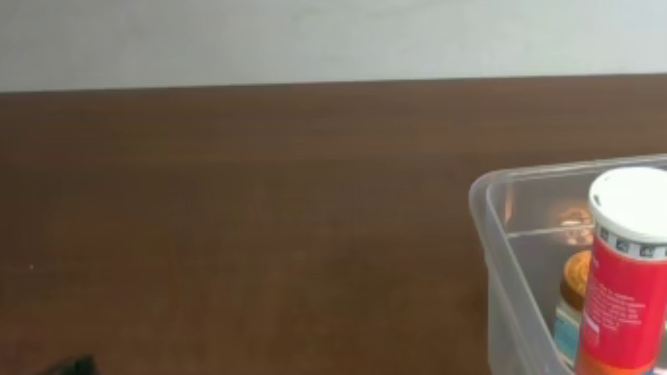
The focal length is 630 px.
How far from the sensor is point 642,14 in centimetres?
56.9

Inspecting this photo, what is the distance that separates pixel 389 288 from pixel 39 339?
189 millimetres

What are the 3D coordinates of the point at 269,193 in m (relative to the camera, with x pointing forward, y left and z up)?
(0.466, 0.044, -0.004)

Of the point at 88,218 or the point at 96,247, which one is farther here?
the point at 88,218

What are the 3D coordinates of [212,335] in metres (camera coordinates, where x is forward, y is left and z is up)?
(0.352, 0.063, -0.079)

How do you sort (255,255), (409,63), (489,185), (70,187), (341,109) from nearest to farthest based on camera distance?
(489,185) → (255,255) → (70,187) → (341,109) → (409,63)

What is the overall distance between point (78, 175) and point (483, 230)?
1.180ft

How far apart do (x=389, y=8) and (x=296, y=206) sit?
0.240 meters

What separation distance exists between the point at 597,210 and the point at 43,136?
507 millimetres

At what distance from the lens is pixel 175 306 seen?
374mm

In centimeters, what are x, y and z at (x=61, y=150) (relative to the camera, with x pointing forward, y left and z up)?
(54.5, 21.9, 3.1)

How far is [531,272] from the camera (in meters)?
0.297

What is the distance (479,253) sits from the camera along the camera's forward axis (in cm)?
38.7

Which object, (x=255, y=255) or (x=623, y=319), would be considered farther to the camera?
(x=255, y=255)

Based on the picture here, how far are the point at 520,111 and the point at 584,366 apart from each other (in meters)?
0.363

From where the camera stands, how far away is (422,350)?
0.326 m

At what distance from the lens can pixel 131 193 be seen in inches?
18.94

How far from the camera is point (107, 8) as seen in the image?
0.605 m

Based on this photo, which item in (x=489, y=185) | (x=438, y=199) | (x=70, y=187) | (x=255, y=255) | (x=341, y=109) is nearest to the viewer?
(x=489, y=185)

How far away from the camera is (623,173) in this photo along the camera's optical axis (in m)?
0.190

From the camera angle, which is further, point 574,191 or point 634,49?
point 634,49

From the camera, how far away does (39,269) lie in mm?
414

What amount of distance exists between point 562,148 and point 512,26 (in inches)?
6.26
